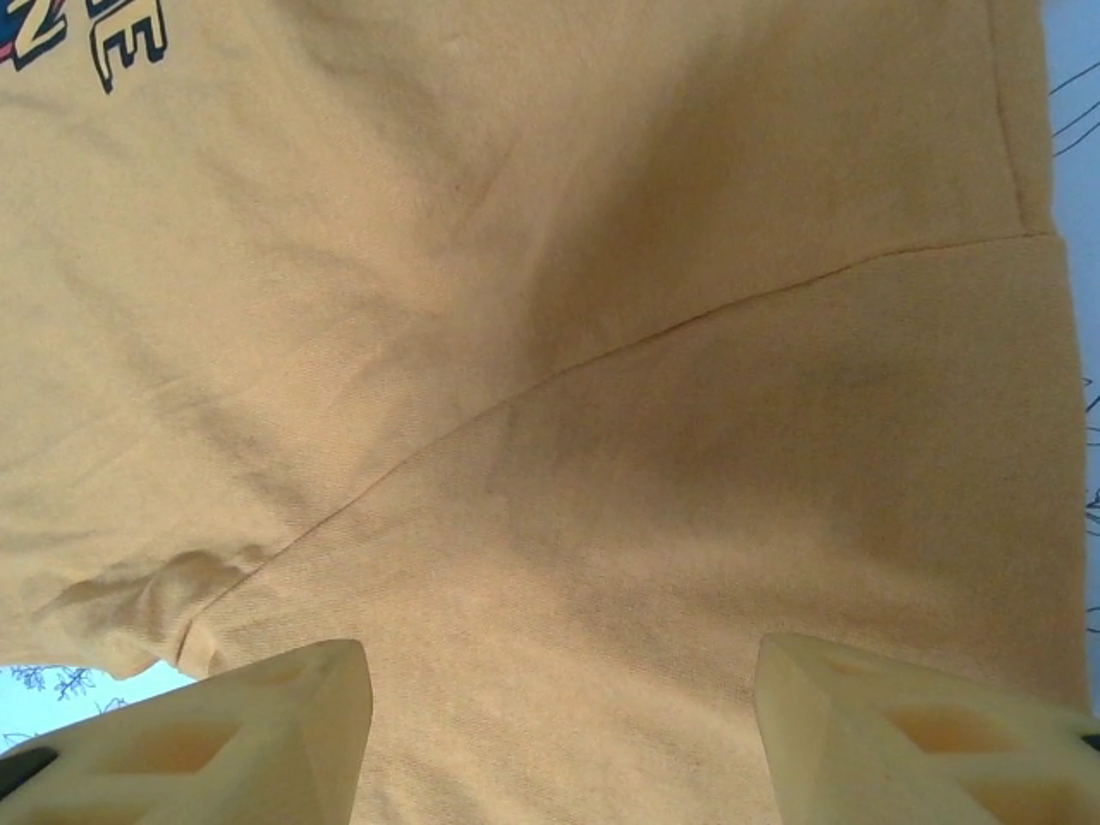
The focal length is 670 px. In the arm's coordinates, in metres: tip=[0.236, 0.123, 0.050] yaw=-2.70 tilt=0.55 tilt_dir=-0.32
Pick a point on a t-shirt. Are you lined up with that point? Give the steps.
T-shirt: pixel (556, 351)
Spot straight below the gripper: (646, 581)
Offset right in the image ≈ -0.017 m
Offset up in the image ≈ 0.046 m
Image right, in the arm's axes = (cos(yaw), sin(yaw)) = (cos(-2.70), sin(-2.70)) = (-0.904, -0.427)
Image up, in the arm's axes = (-sin(yaw), cos(yaw)) = (0.427, -0.904)
Move = offset right · image right + offset up · image up = -0.017 · (-0.904, -0.427) + 0.046 · (0.427, -0.904) = (0.035, -0.034) m
Target = tip + move = (0.236, 0.123) + (0.035, -0.034) = (0.271, 0.089) m
Distance to move = √(0.035² + (-0.034)²) = 0.049 m
Lined up (within 0.02 m)? 0.049 ≥ 0.02, so no
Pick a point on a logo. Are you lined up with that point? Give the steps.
Logo: pixel (128, 35)
Spot straight below the gripper: (646, 581)
Offset right in the image ≈ -0.133 m
Offset up in the image ≈ 0.129 m
Image right, in the arm's axes = (cos(yaw), sin(yaw)) = (cos(-2.70), sin(-2.70)) = (-0.904, -0.427)
Image up, in the arm's axes = (-sin(yaw), cos(yaw)) = (0.427, -0.904)
Move = offset right · image right + offset up · image up = -0.133 · (-0.904, -0.427) + 0.129 · (0.427, -0.904) = (0.175, -0.060) m
Target = tip + move = (0.236, 0.123) + (0.175, -0.060) = (0.411, 0.063) m
Distance to move = √(0.175² + (-0.060)²) = 0.185 m
Lined up (within 0.02 m)? 0.185 ≥ 0.02, so no
